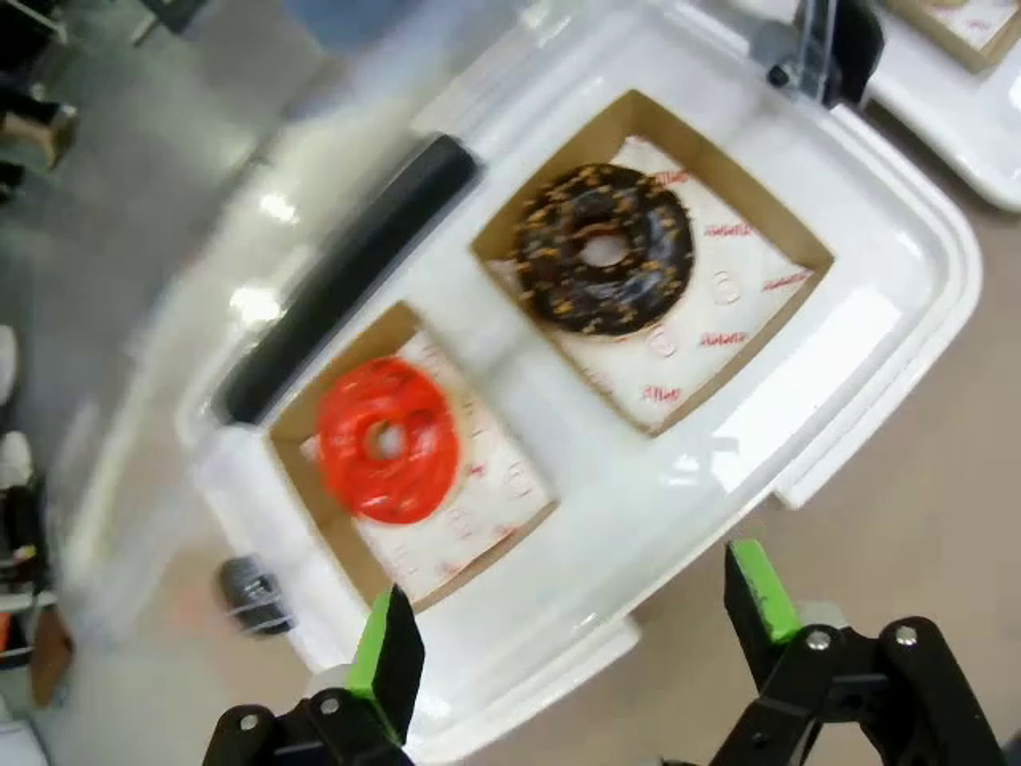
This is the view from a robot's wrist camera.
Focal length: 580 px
Is the chocolate donut at (600,200) too wide for a parallel gripper with a 200 mm stroke?
A) No B) Yes
-> A)
In terms of the image's left and right, which way does the chocolate donut at (600,200) go to reach the red glazed donut at (394,485)?
A) left B) right
-> A)
With respect to the picture, does the chocolate donut at (600,200) head down or up to reach the red glazed donut at (394,485)?
A) up B) down
-> B)
